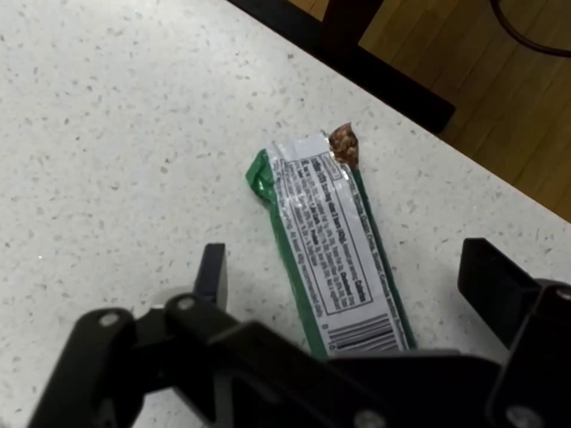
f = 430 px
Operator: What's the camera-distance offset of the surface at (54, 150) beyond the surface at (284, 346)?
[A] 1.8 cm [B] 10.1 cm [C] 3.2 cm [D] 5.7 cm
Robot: B
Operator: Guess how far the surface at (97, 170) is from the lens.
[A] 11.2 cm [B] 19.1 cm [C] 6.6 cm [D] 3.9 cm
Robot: B
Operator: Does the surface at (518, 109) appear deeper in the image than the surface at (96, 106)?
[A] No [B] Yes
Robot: B
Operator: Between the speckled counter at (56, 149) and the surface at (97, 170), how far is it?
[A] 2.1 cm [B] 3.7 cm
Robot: A
